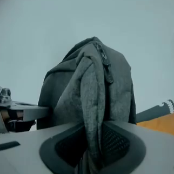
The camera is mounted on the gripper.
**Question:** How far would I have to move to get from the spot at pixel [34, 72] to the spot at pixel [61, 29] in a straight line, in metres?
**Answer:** approx 0.388 metres

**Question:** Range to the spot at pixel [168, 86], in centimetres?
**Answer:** It's about 48.0 centimetres away.

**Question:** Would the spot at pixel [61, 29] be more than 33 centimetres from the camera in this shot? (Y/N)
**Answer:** Y

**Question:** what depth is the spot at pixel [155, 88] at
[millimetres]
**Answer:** About 498 millimetres.

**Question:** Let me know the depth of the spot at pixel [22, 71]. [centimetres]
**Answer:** Maybe 60.1 centimetres.

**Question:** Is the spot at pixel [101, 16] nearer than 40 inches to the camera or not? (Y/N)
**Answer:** Y

